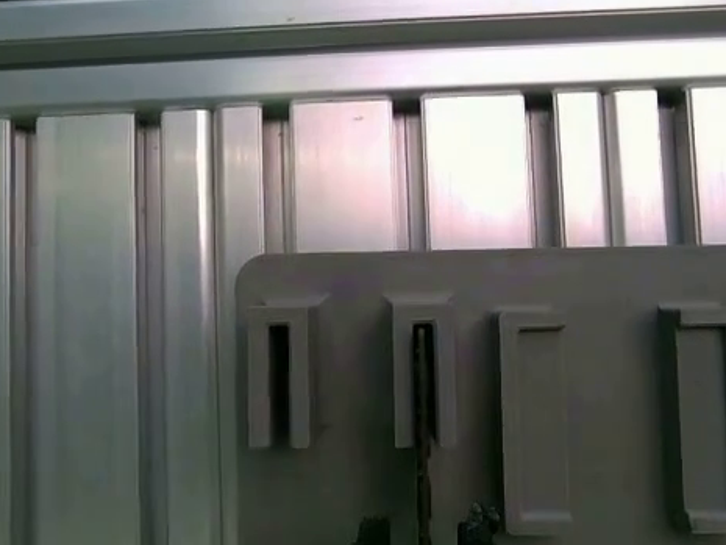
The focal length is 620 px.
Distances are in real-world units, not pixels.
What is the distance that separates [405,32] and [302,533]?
0.481 ft

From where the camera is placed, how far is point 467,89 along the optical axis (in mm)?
180

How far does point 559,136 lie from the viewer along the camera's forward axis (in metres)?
0.181

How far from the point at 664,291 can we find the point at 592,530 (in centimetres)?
7.0

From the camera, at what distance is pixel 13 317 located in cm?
17.9

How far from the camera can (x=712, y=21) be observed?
0.181 meters

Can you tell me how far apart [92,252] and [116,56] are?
0.192 ft

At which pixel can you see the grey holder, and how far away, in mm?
[608,275], 173 mm

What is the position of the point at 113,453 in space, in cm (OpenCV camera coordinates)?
(-7.2, 5.2, 17.9)

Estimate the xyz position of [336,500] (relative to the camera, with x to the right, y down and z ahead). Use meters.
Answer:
(-0.007, 0.063, 0.174)

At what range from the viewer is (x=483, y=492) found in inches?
6.82

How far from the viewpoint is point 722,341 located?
0.166m

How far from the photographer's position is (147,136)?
0.181 m

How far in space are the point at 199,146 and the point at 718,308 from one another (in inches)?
5.94

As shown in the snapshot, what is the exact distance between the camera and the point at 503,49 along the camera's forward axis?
18.0 cm
